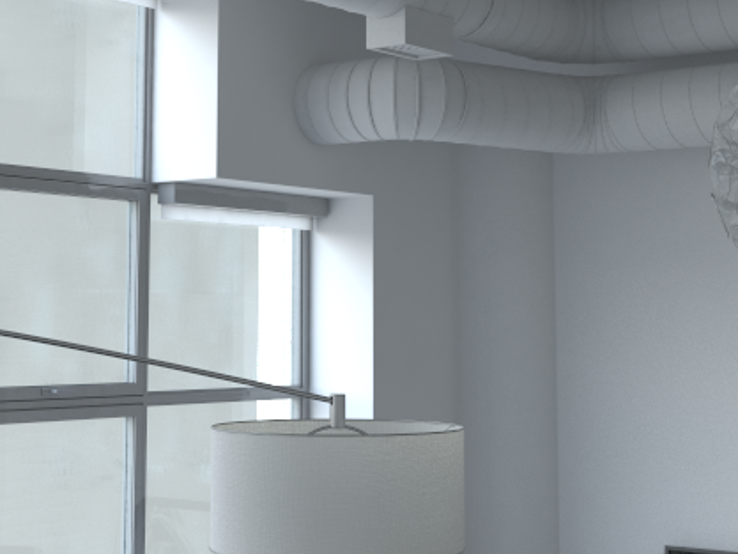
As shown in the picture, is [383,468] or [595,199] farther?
[595,199]

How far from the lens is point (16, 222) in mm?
25455

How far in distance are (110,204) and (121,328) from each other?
2.11 metres

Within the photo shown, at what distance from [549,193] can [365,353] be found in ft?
3.78

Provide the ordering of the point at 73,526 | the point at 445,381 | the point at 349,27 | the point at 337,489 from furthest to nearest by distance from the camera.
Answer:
the point at 73,526 > the point at 445,381 > the point at 349,27 > the point at 337,489

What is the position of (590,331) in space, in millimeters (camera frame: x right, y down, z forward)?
(932, 227, 6694)

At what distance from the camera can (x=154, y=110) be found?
573 centimetres

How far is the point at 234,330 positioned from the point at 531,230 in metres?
22.2

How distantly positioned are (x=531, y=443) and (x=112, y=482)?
786 inches

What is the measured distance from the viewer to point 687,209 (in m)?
6.44

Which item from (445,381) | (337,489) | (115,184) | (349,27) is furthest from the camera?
(445,381)

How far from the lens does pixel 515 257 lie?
6.70 meters

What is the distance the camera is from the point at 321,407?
6.41 m

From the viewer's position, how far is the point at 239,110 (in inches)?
222

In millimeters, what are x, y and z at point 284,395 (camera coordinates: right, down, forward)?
(-341, 470, 6325)

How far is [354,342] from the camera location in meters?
6.32

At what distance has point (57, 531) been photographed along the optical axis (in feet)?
83.6

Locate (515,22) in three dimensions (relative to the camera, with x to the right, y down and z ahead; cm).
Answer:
(55, -95, 580)

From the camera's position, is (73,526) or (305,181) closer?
(305,181)

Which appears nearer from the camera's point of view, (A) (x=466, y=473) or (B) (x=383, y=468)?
(B) (x=383, y=468)

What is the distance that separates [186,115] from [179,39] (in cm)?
29

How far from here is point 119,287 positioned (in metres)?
26.2

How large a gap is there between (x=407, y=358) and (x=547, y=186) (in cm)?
100
